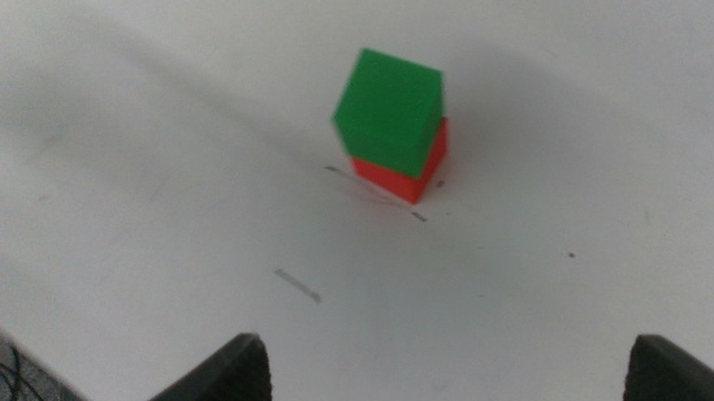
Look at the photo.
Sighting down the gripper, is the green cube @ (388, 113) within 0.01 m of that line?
No.

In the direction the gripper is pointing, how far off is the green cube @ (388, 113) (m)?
0.232 m.

